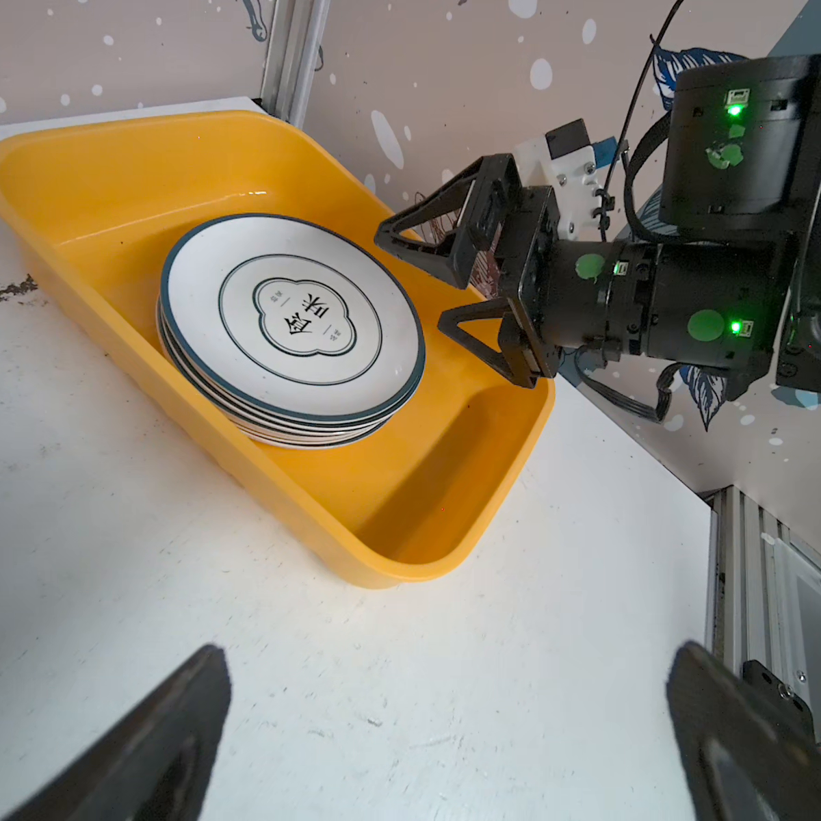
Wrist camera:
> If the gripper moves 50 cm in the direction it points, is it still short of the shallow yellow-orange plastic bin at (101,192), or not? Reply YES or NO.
NO.
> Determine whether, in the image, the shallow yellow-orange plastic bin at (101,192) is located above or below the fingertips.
Above.
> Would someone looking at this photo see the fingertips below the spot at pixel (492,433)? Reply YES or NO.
YES.
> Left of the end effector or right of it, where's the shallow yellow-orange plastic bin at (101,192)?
Left.
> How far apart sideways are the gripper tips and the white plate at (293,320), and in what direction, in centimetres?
10.7 cm to the left.
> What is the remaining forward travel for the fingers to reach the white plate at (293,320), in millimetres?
Around 260 mm.
